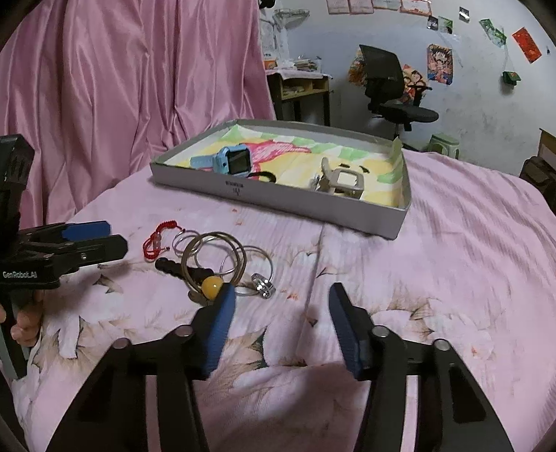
> Estimate depth: the surface at x=166, y=85. No need to be exact. Answer in a sentence.
From the viewpoint of this photo, the surface at x=166, y=85 is 0.70 meters away.
> Guess how far the surface at x=260, y=369 is from the lens. No need to be exact. Answer in a sentence.
The camera's distance to the surface at x=260, y=369 comes out to 0.11 meters.
> Please give distance of the surface at x=169, y=248 from the surface at x=360, y=312. No need to be exact. Answer in a sentence.
The real-world distance between the surface at x=169, y=248 and the surface at x=360, y=312 is approximately 0.17 meters.
> how far between the surface at x=282, y=299 and the surface at x=152, y=392
No need to be exact. Answer in a sentence.
Measured point to point, the surface at x=282, y=299 and the surface at x=152, y=392 are 0.11 meters apart.
